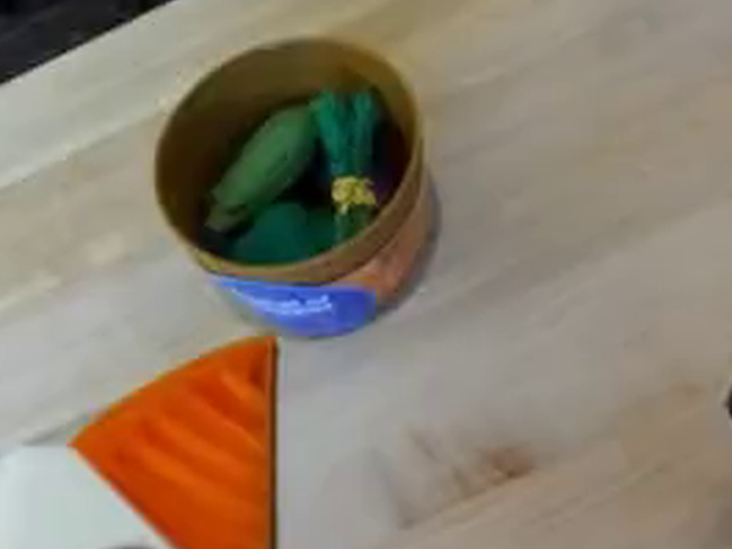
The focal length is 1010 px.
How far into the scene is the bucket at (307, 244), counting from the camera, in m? Estimated at 0.520 m.
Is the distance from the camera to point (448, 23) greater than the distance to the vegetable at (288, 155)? Yep
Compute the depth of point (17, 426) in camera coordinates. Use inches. Its depth is about 22.2 in.
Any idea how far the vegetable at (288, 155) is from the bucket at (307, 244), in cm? Approximately 5.0 cm.
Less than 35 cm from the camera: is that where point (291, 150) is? Nope
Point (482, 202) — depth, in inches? About 22.8 in from the camera.
